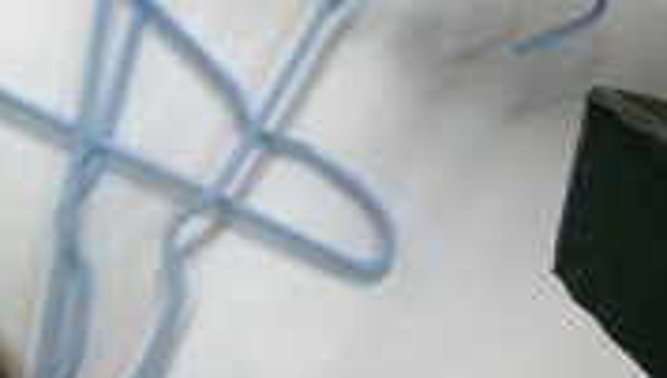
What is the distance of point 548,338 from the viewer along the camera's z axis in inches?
11.62

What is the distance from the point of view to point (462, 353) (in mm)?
283

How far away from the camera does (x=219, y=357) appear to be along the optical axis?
0.847 ft

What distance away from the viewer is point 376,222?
0.30m

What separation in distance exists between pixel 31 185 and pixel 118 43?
0.245 ft

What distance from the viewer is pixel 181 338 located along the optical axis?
258mm

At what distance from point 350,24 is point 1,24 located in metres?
0.14

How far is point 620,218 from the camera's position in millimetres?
100

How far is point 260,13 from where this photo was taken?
1.137 ft

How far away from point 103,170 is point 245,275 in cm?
6.4

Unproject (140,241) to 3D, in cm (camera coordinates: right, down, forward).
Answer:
(-6.7, 1.8, 27.3)

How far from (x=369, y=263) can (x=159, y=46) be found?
121 mm

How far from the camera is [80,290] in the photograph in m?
0.26

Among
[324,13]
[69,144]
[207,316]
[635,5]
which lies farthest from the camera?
[635,5]

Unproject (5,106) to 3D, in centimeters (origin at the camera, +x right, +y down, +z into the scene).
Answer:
(-12.1, -3.1, 28.8)

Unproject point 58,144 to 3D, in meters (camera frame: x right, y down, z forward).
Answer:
(-0.100, -0.016, 0.286)

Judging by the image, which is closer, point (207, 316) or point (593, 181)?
point (593, 181)

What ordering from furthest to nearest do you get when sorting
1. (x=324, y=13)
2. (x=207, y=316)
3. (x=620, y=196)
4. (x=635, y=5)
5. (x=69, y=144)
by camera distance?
(x=635, y=5) > (x=324, y=13) > (x=69, y=144) > (x=207, y=316) > (x=620, y=196)

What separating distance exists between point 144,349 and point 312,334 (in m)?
0.06

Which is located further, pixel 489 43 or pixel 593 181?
pixel 489 43

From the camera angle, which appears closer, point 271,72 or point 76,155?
point 76,155

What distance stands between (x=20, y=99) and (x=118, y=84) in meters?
0.04

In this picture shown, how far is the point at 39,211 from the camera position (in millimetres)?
269
